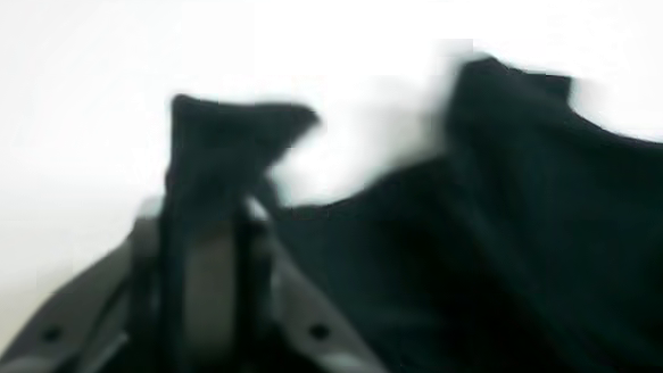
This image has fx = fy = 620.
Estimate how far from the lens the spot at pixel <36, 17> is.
46.5 centimeters

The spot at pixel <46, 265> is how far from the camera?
33.4 centimeters

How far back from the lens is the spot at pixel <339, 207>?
35.6 centimeters

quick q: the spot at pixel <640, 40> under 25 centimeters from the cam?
no

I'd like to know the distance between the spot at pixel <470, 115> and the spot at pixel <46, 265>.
26.4 centimeters

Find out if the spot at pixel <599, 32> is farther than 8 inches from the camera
yes

